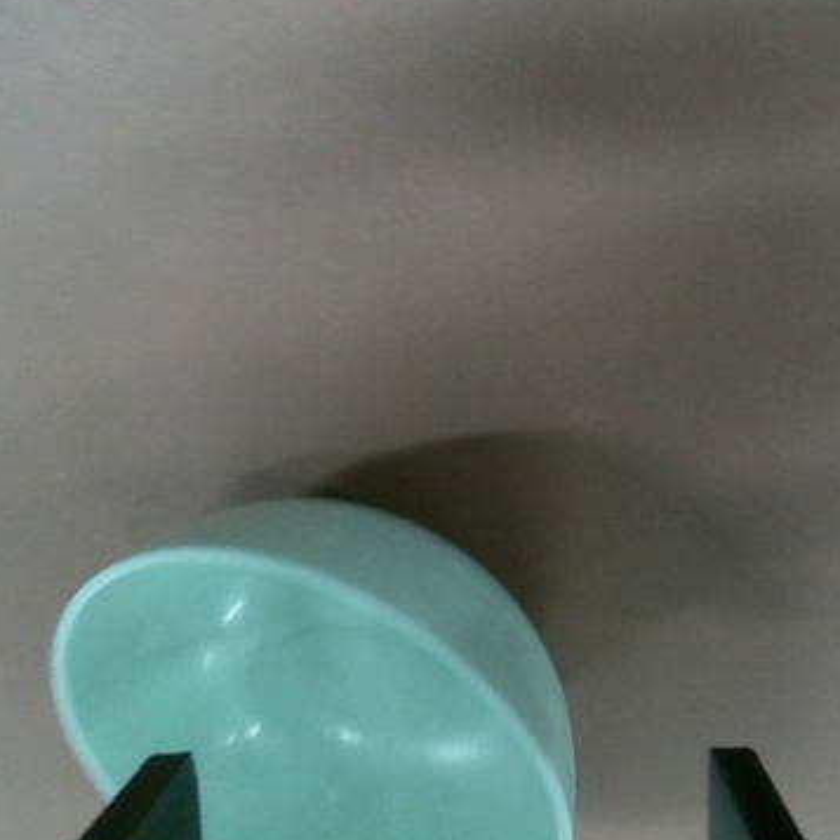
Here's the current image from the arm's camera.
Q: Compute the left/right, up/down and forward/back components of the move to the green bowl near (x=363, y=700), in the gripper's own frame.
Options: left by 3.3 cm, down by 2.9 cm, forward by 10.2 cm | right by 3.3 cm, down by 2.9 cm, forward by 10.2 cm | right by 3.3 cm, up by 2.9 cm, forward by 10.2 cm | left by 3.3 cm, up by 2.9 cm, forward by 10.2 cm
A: left by 3.3 cm, down by 2.9 cm, forward by 10.2 cm
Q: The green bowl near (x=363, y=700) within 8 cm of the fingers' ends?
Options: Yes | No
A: No
